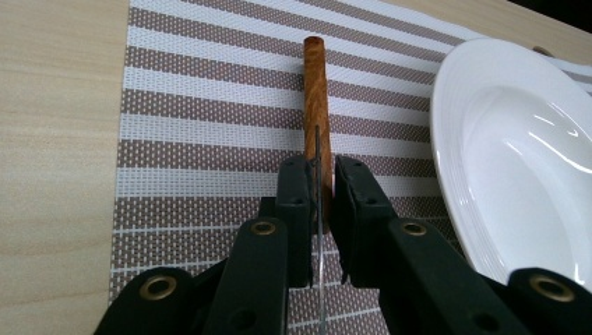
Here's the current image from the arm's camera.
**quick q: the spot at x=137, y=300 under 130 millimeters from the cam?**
Yes

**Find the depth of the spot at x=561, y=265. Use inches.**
Around 7.0 inches

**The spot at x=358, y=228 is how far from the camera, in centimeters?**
Around 7.7 centimeters

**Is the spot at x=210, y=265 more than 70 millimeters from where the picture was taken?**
Yes

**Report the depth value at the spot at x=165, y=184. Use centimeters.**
Around 11.4 centimeters

